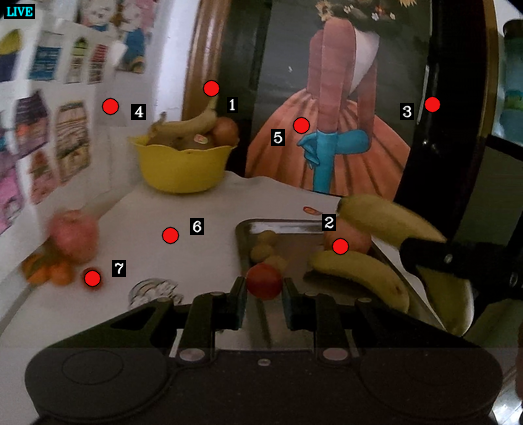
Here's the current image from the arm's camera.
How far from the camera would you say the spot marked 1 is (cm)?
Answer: The estimated depth of the spot marked 1 from the camera is 49.6cm.
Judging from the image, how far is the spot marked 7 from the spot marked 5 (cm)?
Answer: A straight line from the spot marked 7 to the spot marked 5 would be 73.1cm long.
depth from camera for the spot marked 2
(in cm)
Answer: The range from the camera to the spot marked 2 is 30.2cm.
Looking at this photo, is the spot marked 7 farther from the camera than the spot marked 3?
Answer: no
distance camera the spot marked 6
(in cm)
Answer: The estimated depth of the spot marked 6 from the camera is 32.5cm.
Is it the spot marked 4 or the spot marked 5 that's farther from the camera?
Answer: Given the spot marked 4 and the spot marked 5, the farther one from the lens is the spot marked 5.
